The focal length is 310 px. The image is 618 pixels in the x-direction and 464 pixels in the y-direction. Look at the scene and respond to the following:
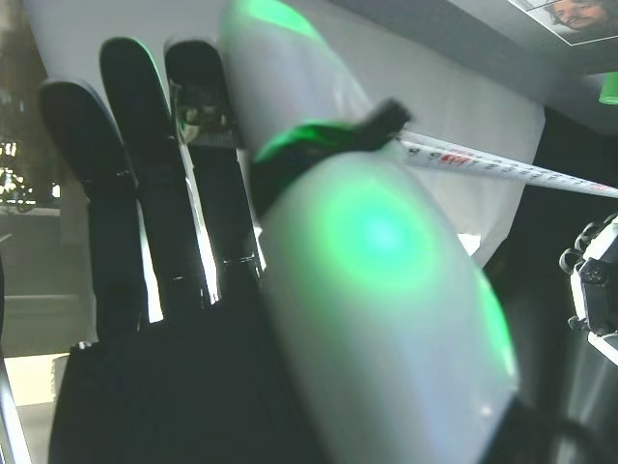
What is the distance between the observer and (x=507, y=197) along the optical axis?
18.94 inches

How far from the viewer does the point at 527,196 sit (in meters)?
0.503

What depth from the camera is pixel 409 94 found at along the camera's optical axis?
32.8 cm

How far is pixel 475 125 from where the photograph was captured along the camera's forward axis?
37.9cm

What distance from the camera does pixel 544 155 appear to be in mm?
461

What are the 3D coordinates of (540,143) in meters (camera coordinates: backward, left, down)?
(-0.442, -0.342, -0.156)

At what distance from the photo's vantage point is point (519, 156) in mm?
442

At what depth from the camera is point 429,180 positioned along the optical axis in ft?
1.274

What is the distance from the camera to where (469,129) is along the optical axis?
0.380m

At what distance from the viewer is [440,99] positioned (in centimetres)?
34.2
